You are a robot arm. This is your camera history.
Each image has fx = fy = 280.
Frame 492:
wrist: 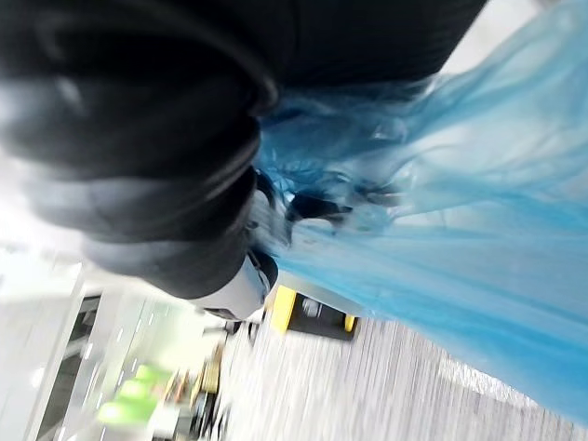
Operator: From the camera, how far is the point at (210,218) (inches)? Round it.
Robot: About 3 inches from the camera.
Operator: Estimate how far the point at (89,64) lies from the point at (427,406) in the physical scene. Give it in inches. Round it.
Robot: Approximately 45 inches.
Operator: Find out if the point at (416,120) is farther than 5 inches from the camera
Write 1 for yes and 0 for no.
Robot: 0
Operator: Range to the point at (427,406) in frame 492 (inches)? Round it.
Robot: 35 inches, roughly.
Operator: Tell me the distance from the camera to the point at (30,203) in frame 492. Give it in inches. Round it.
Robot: Roughly 2 inches.
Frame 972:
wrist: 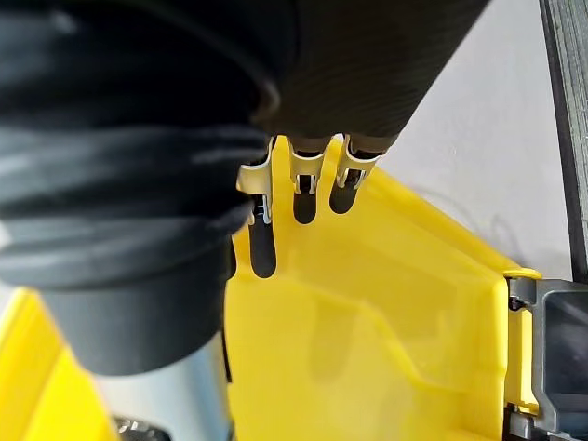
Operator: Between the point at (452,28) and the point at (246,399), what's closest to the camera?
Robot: The point at (452,28) is closest.
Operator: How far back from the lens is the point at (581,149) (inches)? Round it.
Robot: Roughly 21 inches from the viewpoint.
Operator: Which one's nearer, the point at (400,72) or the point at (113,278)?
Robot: It looks like the point at (113,278) is nearer.
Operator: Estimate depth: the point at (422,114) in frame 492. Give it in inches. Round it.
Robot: 5 inches or so.
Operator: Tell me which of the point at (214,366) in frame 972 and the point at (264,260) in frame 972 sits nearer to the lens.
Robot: Closer: the point at (214,366) in frame 972
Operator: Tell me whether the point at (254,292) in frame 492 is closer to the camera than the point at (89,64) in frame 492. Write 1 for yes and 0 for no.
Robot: 0
